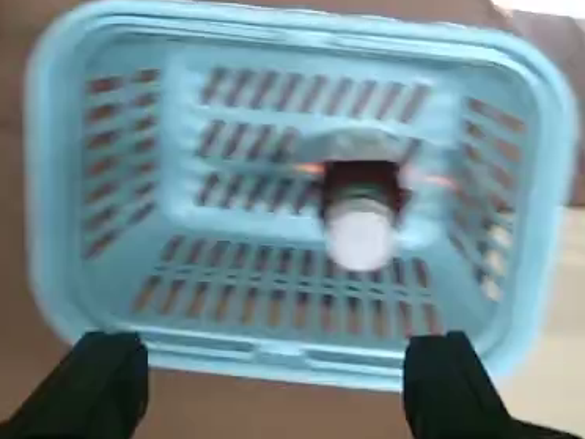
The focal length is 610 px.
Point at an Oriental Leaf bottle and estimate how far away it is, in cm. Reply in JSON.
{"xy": [357, 217], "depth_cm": 34.5}
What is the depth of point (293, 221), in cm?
55.5
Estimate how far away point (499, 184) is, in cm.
42.2
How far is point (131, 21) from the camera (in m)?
0.351
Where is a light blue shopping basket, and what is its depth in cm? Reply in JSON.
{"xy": [60, 164], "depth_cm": 37.5}
